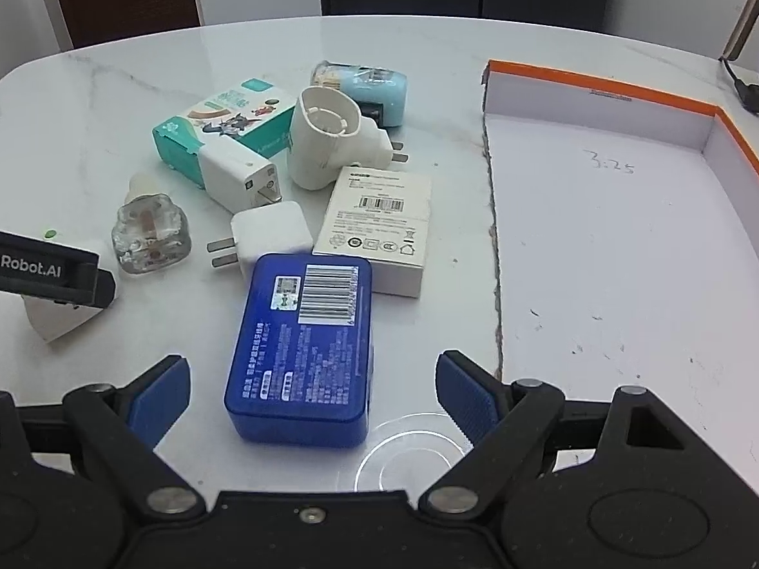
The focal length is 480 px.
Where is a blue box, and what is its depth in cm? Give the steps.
Pixel: (300, 368)
Edge pixels: (236, 344), (370, 353)
Size in pixels = √((370 − 236)² + (353 − 344)²) = 134 px
True size ≈ 5.8 cm
Depth = focal length × true size / size in pixels = 480 × 5.8 / 134 = 20.8 cm
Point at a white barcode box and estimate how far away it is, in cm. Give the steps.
Pixel: (379, 211)
Edge pixels: (323, 224), (426, 236)
Size in pixels = √((426 − 323)² + (236 − 224)²) = 104 px
True size ≈ 5.6 cm
Depth = focal length × true size / size in pixels = 480 × 5.6 / 104 = 25.8 cm
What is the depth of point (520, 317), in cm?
23.8
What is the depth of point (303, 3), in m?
1.215
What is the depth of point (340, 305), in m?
0.216
